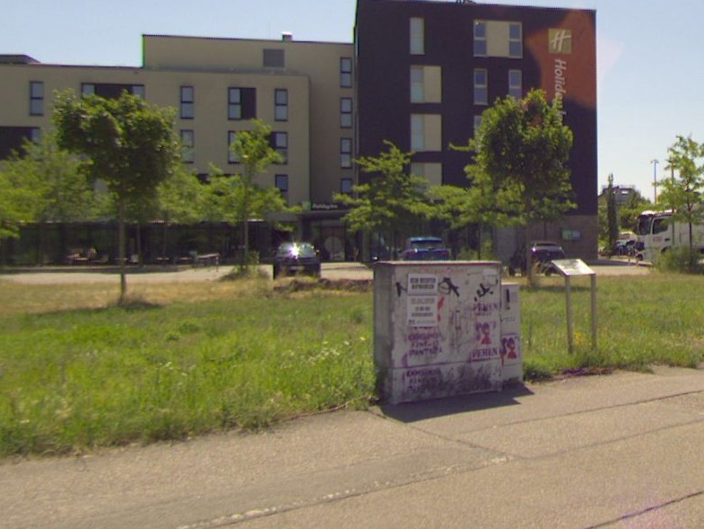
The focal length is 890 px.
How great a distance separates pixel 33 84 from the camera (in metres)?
66.2

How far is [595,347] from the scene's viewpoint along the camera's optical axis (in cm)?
924

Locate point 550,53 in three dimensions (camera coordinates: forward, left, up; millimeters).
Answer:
(56530, -12779, 13268)

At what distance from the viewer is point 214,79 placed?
216 feet

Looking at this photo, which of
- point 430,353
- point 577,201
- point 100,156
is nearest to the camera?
point 430,353

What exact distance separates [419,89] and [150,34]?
2288cm

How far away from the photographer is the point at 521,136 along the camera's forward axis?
87.1 ft

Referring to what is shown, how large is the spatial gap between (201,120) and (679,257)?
39734 mm

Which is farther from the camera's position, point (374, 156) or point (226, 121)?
point (226, 121)

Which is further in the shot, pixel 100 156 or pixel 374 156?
pixel 374 156

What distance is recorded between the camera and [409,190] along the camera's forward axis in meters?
52.0

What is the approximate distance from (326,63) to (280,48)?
11.5ft

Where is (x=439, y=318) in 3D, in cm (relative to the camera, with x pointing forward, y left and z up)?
(756, -75, -44)

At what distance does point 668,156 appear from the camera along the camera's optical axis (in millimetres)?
38245

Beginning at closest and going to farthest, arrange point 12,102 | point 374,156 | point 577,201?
point 577,201, point 374,156, point 12,102

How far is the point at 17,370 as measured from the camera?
10.5m

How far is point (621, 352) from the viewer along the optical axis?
9.06m

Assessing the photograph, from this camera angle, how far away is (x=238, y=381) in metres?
8.55

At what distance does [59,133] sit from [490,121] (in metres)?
11.8

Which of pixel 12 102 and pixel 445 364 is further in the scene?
pixel 12 102

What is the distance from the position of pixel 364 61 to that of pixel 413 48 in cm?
325

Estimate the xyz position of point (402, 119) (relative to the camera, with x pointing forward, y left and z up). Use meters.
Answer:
(56.49, -3.23, 8.76)

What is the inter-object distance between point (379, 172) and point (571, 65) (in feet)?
46.9
